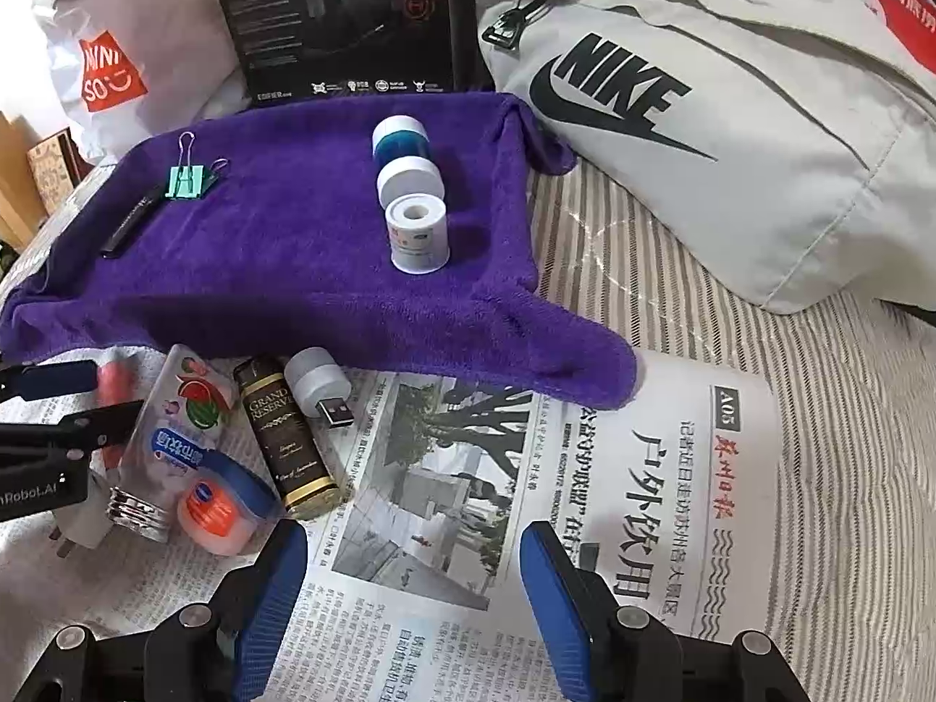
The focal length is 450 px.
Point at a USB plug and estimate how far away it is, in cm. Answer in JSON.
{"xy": [318, 382], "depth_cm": 17.9}
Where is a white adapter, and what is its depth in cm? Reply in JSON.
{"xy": [79, 524], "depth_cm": 15.3}
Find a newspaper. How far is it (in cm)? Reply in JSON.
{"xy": [477, 677], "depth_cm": 13.4}
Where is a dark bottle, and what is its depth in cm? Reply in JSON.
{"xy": [289, 445], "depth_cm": 17.5}
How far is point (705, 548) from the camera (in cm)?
14.0
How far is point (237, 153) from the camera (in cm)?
29.7
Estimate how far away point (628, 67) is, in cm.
16.8
